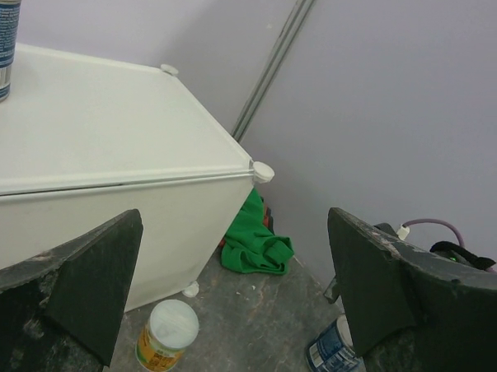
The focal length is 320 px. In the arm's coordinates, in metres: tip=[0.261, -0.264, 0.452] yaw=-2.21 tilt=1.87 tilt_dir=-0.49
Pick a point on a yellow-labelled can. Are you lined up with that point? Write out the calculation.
Yellow-labelled can: pixel (167, 335)
Where the gripper would land if lowered vertically: (149, 359)
Offset right in the picture ≈ 0.056 m
Offset up in the picture ≈ 0.154 m
Picture right, in the arm's axes = (cos(yaw), sin(yaw)) = (cos(-2.21), sin(-2.21)) = (-0.597, -0.803)
Picture up, in the arm's axes = (-sin(yaw), cos(yaw)) = (0.803, -0.597)
Move = offset right × picture right + offset up × picture up = 0.056 × (-0.597, -0.803) + 0.154 × (0.803, -0.597) = (0.090, -0.137) m
Goal = tip + move = (0.261, -0.264) + (0.090, -0.137) = (0.351, -0.401) m
Distance to move = √(0.090² + (-0.137)²) = 0.164 m
Lined up (within 0.02 m)? 0.164 ≥ 0.02, so no
